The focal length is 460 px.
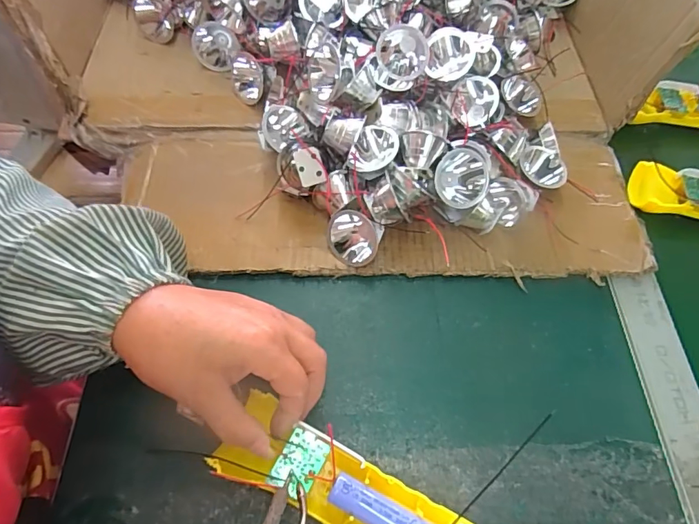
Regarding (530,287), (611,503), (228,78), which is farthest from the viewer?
(228,78)

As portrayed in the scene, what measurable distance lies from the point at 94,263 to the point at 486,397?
0.26 m

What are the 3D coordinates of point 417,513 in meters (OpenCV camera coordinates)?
(0.040, 0.147, 0.268)

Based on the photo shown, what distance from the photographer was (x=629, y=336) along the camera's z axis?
0.35 m

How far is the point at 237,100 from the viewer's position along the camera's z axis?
443mm

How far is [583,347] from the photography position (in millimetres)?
344

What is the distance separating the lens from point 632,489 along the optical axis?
295 mm

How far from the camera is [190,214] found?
0.40 metres

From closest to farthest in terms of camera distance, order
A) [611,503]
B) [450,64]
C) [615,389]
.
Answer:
[611,503]
[615,389]
[450,64]

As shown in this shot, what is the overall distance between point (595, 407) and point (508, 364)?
0.07m

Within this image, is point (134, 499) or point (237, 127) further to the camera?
point (237, 127)

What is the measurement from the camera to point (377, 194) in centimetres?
35.0

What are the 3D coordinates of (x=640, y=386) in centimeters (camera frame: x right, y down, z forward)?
(21.3, 9.2, 32.9)

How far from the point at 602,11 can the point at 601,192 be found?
0.21 m

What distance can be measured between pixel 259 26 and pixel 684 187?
41.9 cm

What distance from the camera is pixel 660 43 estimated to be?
38.5 cm

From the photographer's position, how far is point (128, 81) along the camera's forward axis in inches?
17.85

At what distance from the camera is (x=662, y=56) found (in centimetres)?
38.1

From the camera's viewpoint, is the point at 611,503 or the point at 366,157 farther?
the point at 366,157

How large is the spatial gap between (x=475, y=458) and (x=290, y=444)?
12.3 centimetres

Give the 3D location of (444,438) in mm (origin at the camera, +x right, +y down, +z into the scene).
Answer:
(65, 120, 311)

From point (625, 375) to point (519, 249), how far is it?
0.12 meters

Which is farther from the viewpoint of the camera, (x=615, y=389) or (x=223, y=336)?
(x=615, y=389)
